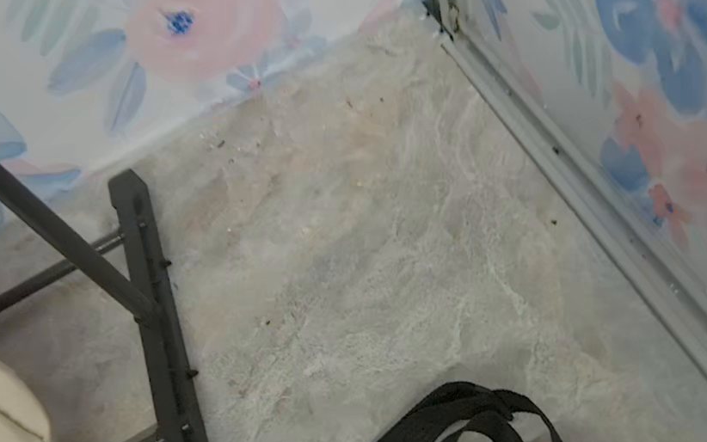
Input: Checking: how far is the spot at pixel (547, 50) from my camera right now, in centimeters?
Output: The spot at pixel (547, 50) sits about 46.4 centimetres away.
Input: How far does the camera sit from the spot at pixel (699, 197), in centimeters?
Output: The spot at pixel (699, 197) sits about 36.3 centimetres away.
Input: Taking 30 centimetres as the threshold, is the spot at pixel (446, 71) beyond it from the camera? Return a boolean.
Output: True
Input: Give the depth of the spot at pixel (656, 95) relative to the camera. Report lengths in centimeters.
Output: Depth: 35.7 centimetres.
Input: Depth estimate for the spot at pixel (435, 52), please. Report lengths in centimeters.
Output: About 60.4 centimetres.
